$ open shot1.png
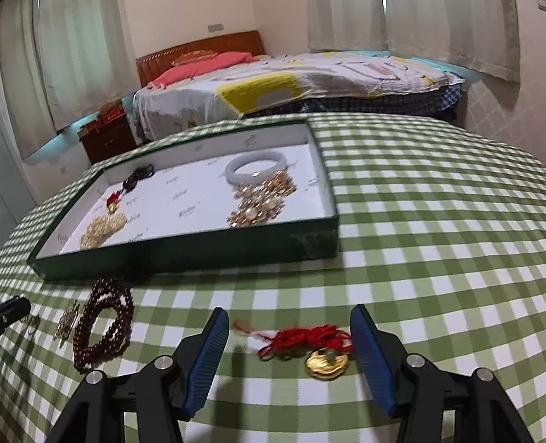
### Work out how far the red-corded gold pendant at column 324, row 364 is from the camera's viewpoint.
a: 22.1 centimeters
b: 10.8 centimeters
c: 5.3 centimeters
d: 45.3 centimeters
b

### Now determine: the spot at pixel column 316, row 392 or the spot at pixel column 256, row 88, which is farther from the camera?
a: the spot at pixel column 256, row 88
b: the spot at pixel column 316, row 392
a

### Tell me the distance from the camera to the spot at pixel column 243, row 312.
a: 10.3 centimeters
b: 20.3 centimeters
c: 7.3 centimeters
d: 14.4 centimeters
d

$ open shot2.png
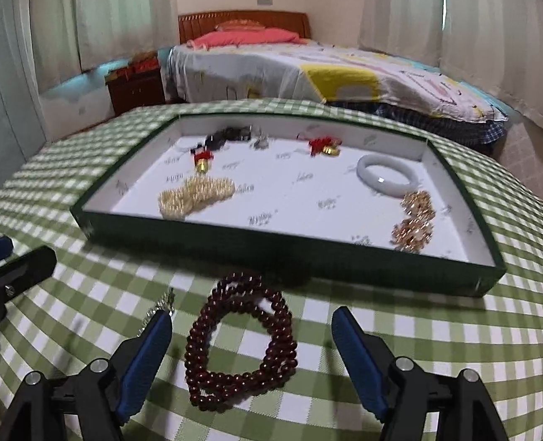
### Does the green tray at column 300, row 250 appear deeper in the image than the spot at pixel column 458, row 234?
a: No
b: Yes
a

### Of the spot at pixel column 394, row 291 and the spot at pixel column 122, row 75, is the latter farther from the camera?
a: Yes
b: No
a

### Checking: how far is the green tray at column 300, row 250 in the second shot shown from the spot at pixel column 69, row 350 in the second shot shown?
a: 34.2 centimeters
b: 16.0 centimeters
b

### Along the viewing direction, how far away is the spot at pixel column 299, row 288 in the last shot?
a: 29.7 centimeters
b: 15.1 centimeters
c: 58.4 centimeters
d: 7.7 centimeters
b

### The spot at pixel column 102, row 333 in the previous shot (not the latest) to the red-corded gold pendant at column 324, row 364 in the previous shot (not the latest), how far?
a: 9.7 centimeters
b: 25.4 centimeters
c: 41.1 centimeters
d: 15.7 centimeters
d

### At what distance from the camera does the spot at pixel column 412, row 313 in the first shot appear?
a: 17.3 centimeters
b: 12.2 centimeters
b

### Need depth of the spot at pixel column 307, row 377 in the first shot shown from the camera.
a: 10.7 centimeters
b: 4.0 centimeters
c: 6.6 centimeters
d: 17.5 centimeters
a

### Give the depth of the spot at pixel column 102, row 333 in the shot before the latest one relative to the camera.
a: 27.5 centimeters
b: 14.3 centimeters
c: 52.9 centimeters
b

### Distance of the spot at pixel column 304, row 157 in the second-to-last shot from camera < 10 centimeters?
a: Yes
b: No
b

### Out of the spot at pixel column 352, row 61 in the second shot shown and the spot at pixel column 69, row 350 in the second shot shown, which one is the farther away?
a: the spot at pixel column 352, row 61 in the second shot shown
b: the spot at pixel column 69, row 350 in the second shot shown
a

